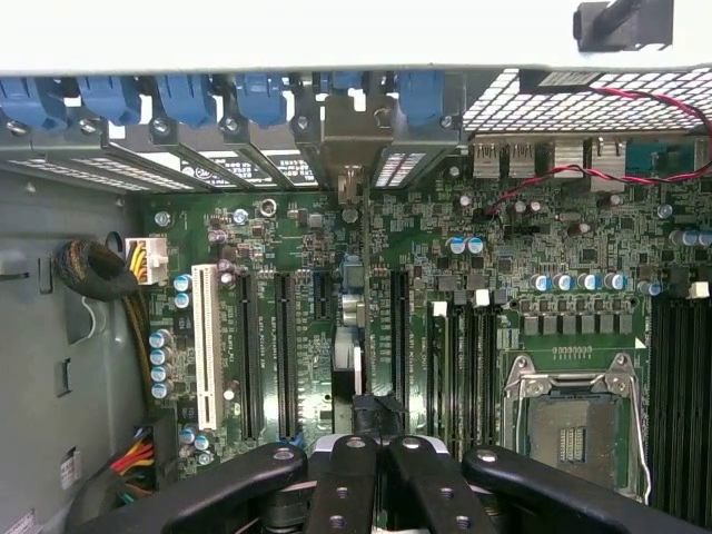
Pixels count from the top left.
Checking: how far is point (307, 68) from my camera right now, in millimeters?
about 84mm
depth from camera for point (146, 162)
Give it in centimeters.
about 15.3cm
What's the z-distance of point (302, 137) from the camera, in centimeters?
about 12.6cm
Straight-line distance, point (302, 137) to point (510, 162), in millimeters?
about 132mm
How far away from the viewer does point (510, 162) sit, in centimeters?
about 21.8cm
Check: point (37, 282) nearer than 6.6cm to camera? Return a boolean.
false
